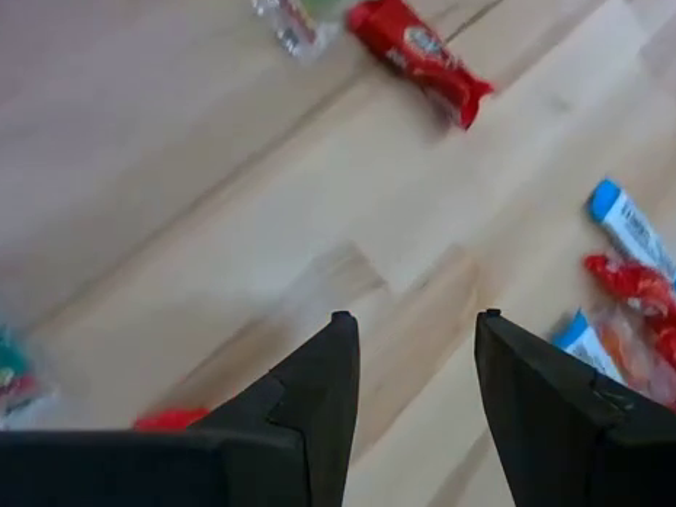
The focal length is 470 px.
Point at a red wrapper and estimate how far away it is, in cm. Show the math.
Position in the image: (396, 35)
Edge pixels: (403, 74), (440, 39)
Size in pixels = sqrt((440 - 403)**2 + (74 - 39)**2) = 51 px
True size ~ 2.9 cm
Depth = focal length * true size / size in pixels = 470 * 2.9 / 51 = 26.7 cm
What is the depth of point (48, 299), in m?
0.186
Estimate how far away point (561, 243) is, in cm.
29.1
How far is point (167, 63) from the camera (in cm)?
21.3
